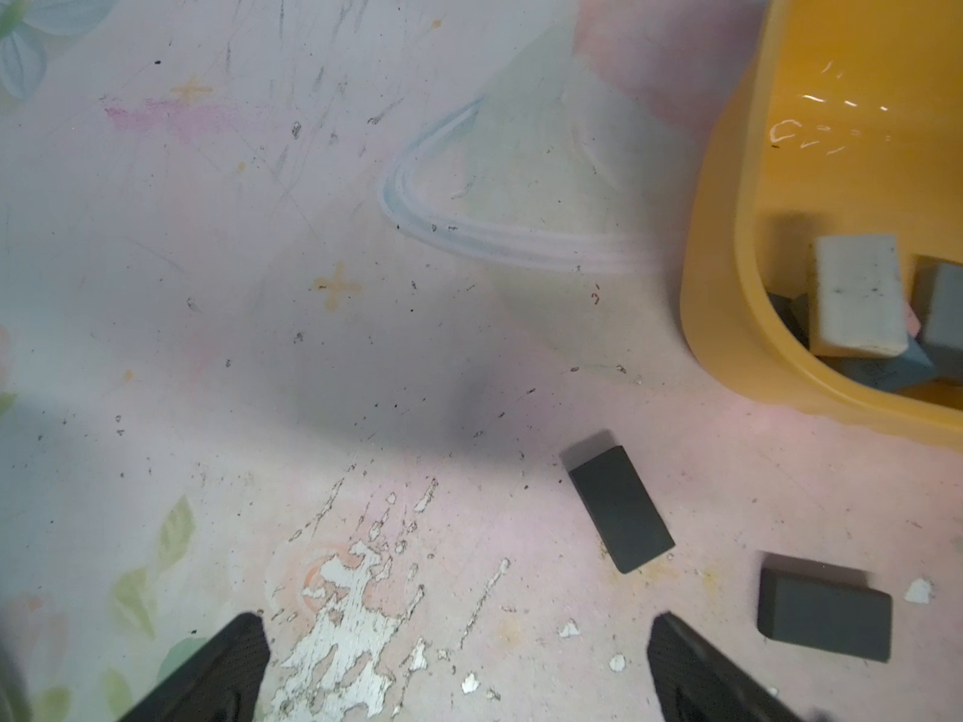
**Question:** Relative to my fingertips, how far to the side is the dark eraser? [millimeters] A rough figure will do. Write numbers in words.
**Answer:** Right sixty-seven millimetres.

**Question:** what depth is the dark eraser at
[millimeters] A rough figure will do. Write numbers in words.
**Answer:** One hundred seventy-two millimetres.

